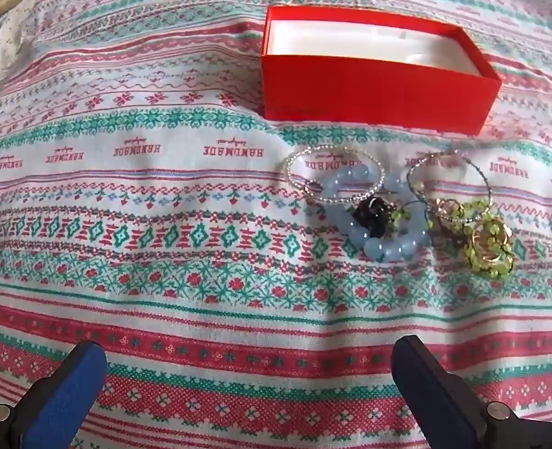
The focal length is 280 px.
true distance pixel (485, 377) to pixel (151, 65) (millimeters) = 344
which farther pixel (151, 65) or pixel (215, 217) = pixel (151, 65)
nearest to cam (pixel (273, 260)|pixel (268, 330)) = pixel (268, 330)
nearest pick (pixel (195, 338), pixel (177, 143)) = pixel (195, 338)
